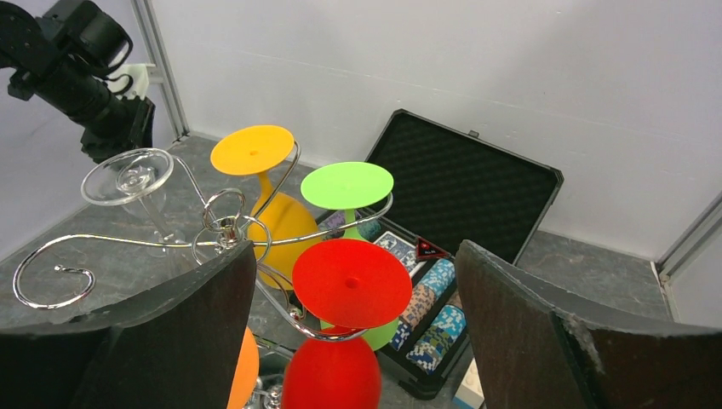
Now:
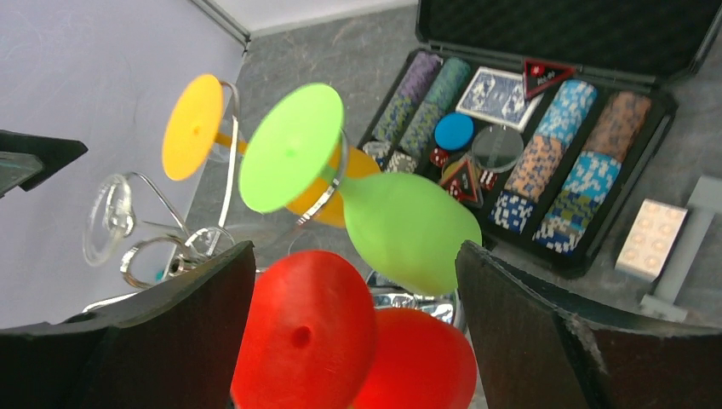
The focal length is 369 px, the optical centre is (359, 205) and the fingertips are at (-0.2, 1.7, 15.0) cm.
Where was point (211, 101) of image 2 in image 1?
[279, 141]
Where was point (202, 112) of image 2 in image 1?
[266, 144]
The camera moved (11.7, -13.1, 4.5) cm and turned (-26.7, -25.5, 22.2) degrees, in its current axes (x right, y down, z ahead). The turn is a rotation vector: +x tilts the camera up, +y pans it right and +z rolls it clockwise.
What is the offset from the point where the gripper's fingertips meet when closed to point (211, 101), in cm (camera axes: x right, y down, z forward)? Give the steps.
Same point in image 1: (279, 141)
Lens distortion: small
Without the rotation = (279, 141) rotated by (26.7, 25.5, -22.2) degrees = (385, -53)
Shift in x = 385 - 211 = 174 px
Pixels from centre = 385 - 359 = 26 px
Depth = (focal length * move right - pixels from centre * move ahead) / shift = (369 * 11.7 - 26 * 4.5) / 174 = (4317.3 - 117) / 174 = 4200.3 / 174 = 24.1 cm
Right of the camera = (x - centre x) * depth / focal length = (211 - 359) * 24.1 / 369 = -9.7 cm
Down from the camera = (y - centre y) * depth / focal length = (101 - 205) * 24.1 / 369 = -6.8 cm
Offset = (right, down, depth) - fingertips = (-9.7, -6.8, 24.1) - (-0.2, 1.7, 15.0) = (-9.5, -8.5, 9.1) cm
Between the fingers? no
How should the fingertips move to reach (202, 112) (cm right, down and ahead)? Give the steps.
Same point in image 1: (266, 144)
Lens distortion: small
Without the rotation = (266, 144) rotated by (26.7, 25.5, -22.2) degrees = (373, -40)
Shift in x = 373 - 202 = 171 px
Pixels from centre = 373 - 359 = 14 px
Depth = (focal length * move right - pixels from centre * move ahead) / shift = (369 * 11.7 - 14 * 4.5) / 171 = (4317.3 - 63) / 171 = 4254.3 / 171 = 24.9 cm
Right of the camera ~ -10.7 cm
Down from the camera ~ -6.4 cm
Offset = (right, down, depth) - fingertips = (-10.7, -6.4, 24.9) - (-0.2, 1.7, 15.0) = (-10.5, -8.1, 9.9) cm
Between the fingers? no
